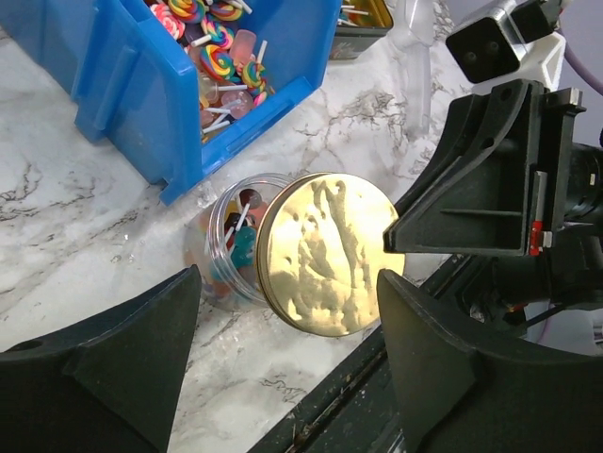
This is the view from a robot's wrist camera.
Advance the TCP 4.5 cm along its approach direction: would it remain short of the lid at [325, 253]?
No.

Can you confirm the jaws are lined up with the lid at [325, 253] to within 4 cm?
Yes.

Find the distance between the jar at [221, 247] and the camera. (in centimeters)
Around 20.7 cm.

